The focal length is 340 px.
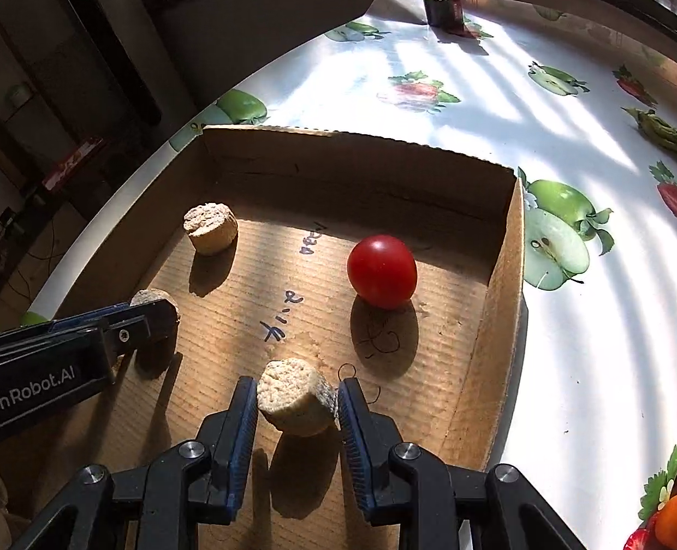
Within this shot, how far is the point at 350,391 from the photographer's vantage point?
0.355 feet

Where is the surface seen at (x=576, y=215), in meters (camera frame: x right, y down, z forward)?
(0.152, -0.040, 0.171)

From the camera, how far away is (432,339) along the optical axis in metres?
0.143

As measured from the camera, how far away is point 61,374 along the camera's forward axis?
2.34 inches

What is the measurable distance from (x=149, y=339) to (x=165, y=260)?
0.077 m

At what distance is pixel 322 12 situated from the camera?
104.1cm

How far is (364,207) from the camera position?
0.187 m

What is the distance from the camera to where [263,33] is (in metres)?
1.210

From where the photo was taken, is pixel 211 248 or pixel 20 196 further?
pixel 20 196

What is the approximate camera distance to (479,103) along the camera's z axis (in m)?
0.247

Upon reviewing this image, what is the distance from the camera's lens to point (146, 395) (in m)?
0.142

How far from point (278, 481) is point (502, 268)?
0.131 metres

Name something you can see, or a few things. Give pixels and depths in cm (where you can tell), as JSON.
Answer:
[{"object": "shallow cardboard tray", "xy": [508, 261], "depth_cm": 13.2}, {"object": "red cherry tomato", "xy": [382, 270], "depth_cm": 13.2}, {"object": "dark jar", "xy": [443, 5]}]

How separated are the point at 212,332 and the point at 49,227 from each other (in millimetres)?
1547

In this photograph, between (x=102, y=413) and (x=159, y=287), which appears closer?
(x=102, y=413)

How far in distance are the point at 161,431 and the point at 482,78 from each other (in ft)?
1.275

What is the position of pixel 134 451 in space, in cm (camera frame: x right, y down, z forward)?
(-9.8, 8.6, 12.5)

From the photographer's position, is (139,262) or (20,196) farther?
(20,196)
